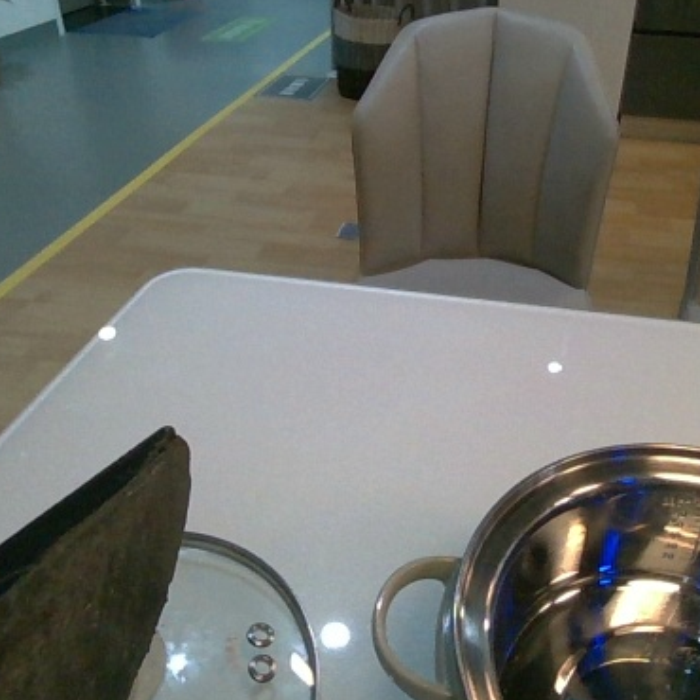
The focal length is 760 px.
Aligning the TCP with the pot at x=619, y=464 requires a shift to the right.
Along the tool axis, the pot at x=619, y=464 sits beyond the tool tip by 0.232 m.
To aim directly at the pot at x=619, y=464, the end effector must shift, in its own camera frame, down.
